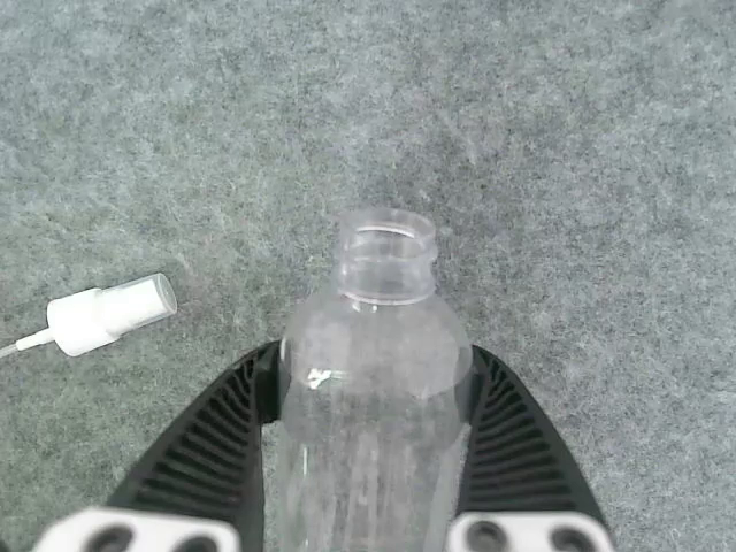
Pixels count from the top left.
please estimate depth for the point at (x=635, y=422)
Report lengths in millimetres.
216

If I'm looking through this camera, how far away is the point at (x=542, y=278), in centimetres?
22.2

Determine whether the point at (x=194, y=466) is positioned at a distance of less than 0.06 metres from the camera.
nope

